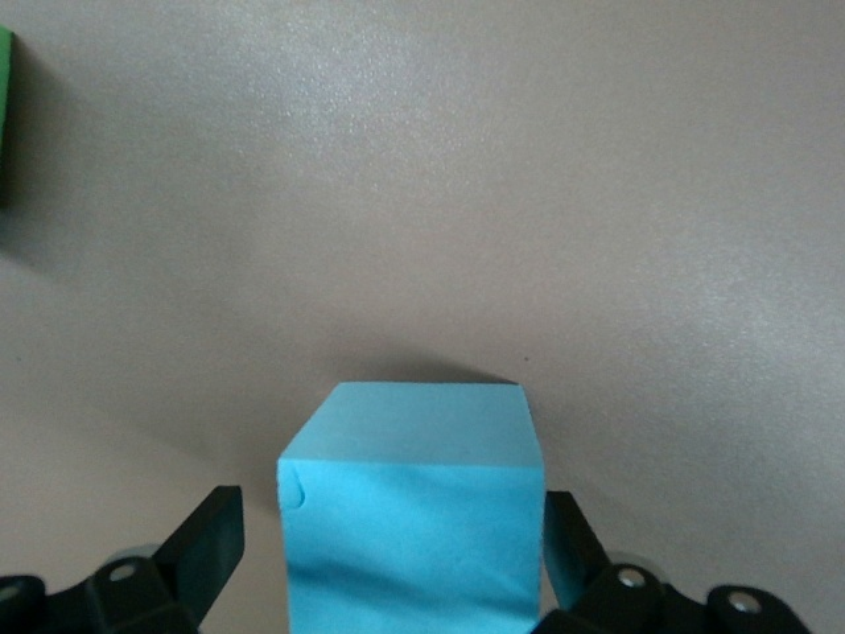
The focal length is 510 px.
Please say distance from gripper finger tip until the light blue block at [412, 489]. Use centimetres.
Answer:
Roughly 5.4 centimetres.
